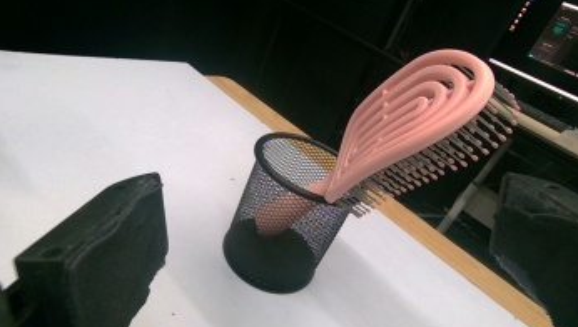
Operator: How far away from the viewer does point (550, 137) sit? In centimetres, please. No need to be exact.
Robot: 102
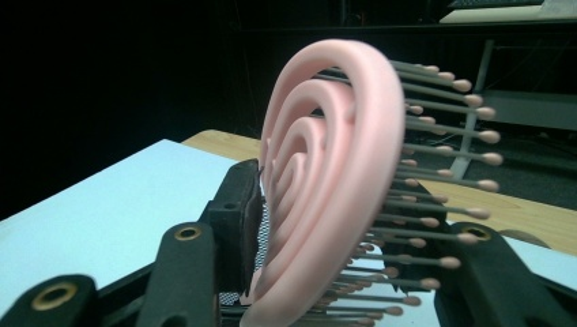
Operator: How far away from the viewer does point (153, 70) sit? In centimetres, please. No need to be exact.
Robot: 117
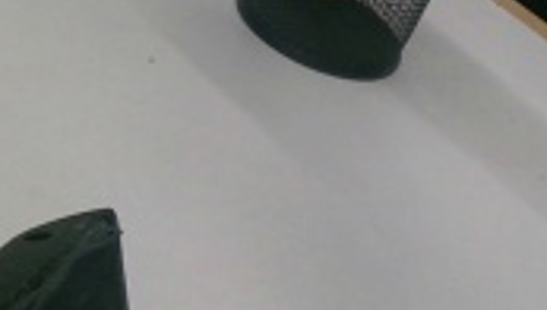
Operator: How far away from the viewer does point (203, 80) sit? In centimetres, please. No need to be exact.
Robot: 27
